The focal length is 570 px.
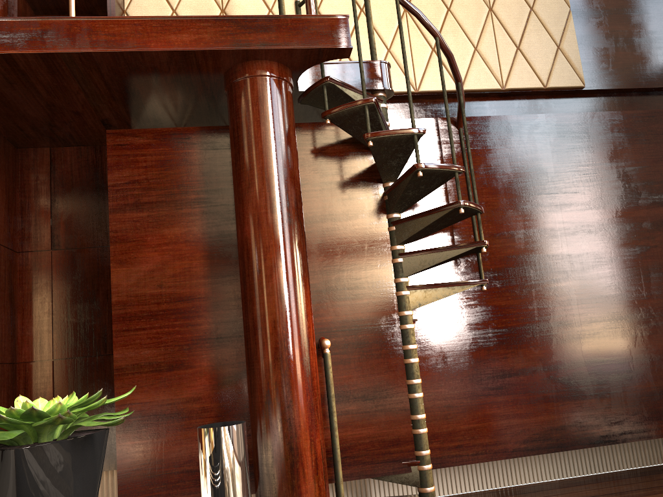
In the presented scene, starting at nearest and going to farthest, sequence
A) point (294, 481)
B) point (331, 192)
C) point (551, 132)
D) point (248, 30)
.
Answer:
point (294, 481)
point (248, 30)
point (331, 192)
point (551, 132)

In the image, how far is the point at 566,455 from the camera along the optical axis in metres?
3.45

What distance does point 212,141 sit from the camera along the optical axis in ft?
9.53

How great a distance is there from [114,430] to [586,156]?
2.98m

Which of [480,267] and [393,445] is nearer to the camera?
[393,445]

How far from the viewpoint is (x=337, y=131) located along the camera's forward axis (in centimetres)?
301

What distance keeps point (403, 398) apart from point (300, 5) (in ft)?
8.28

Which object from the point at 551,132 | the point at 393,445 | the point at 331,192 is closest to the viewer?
the point at 393,445

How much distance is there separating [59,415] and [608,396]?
293cm

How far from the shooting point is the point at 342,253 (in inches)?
114

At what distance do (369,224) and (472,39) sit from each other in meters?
1.77

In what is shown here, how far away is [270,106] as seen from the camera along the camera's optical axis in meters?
2.58

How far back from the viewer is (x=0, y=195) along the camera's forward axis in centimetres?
303

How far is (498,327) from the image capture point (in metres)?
2.93

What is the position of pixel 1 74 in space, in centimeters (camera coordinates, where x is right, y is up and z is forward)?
(-143, 76, 250)

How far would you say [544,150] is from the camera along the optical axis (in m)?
3.16

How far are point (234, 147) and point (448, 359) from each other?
4.79 ft

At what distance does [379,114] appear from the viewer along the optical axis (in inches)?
108

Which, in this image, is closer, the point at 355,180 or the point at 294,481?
the point at 294,481

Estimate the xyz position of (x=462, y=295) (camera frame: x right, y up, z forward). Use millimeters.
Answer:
(670, -240, 2936)

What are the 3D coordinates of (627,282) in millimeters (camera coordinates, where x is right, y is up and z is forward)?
(1589, -182, 3080)

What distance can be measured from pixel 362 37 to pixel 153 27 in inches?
66.0
